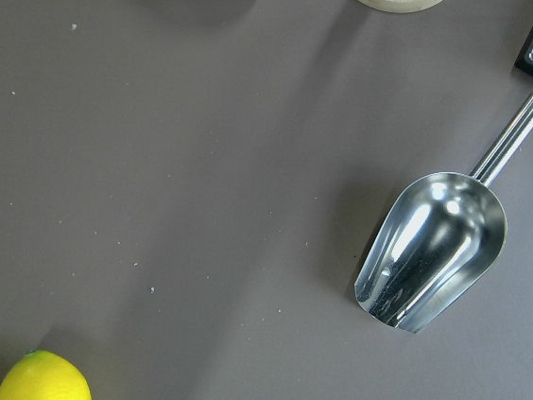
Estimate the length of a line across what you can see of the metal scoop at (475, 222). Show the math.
Physical size ≈ 8.6 cm
Edge pixels: (428, 175), (501, 248)
Size in the image = √((501 − 428)² + (248 − 175)²) = 103 px
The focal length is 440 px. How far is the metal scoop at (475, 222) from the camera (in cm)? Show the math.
Distance from the camera = focal length × physical size ÷ size in the image = 440 × 8.6 ÷ 103 = 36.7 cm
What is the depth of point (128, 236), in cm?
39.1
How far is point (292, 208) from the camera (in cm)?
40.2
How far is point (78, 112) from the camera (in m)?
0.403
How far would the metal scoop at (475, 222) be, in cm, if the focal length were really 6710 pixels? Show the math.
Distance from the camera = focal length × physical size ÷ size in the image = 6710 × 8.6 ÷ 103 = 560.3 cm
